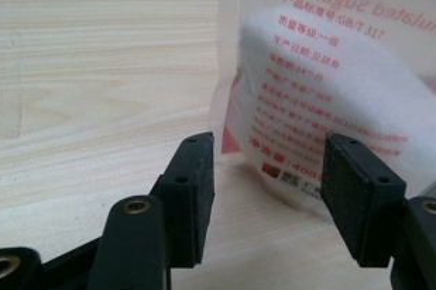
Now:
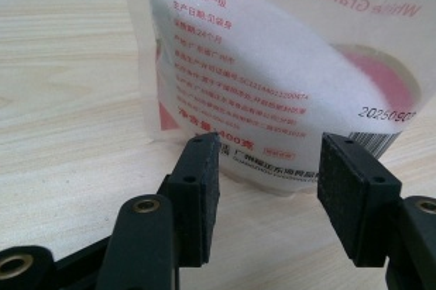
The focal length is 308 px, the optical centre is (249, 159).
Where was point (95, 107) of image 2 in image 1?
[151, 125]
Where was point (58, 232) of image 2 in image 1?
hidden
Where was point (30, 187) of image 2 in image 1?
[90, 211]
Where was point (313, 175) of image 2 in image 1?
hidden
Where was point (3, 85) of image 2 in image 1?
[60, 99]
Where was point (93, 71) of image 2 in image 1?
[147, 86]
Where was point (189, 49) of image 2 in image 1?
[281, 85]
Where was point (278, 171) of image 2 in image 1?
hidden
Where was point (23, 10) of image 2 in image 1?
[76, 20]
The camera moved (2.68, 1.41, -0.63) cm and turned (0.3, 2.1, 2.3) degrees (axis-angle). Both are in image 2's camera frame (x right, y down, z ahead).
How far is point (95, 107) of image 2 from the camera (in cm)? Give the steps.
In image 1: (151, 125)
Lens distortion: small
With the camera's turn undone = (151, 125) rotated by (-0.3, -2.1, -2.3) degrees = (137, 130)
Parallax in x = 137 - 95 = 42 px
Pixels from centre = 137 - 249 = -112 px
Depth = (focal length * move right - pixels from centre * move ahead) / parallax = (308 * 2.68 - (-112) * (-0.63)) / 42 = (825.44 - 70.56) / 42 = 754.88 / 42 = 18.0 cm
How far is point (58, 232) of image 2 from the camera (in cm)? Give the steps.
In image 1: hidden, so can't triangulate
Estimated depth ≈ 13.4 cm
